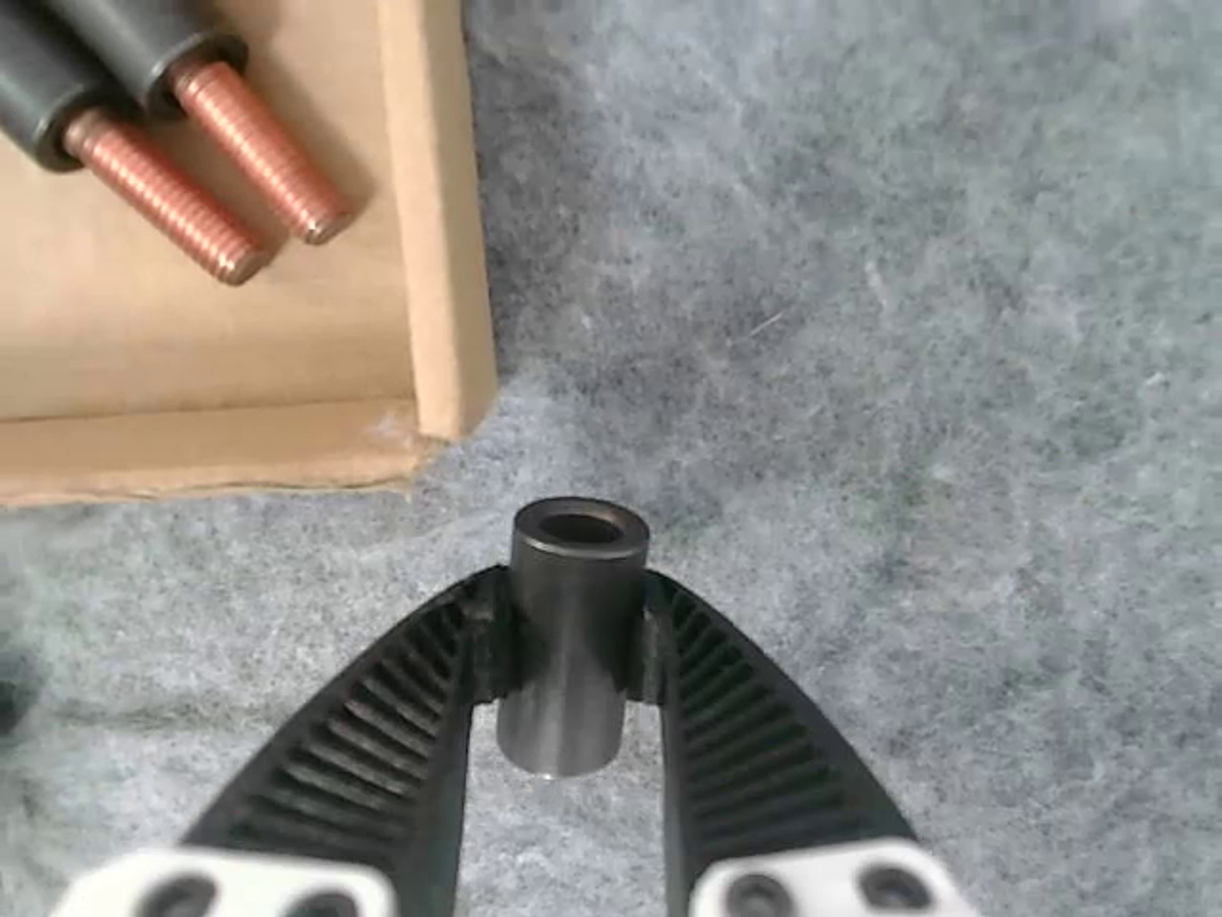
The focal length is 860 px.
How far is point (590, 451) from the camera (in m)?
0.149
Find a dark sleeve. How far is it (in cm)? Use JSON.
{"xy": [573, 631], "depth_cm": 11.6}
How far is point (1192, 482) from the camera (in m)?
0.145
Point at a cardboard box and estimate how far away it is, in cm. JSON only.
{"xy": [434, 230], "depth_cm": 10.8}
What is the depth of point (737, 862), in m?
0.077
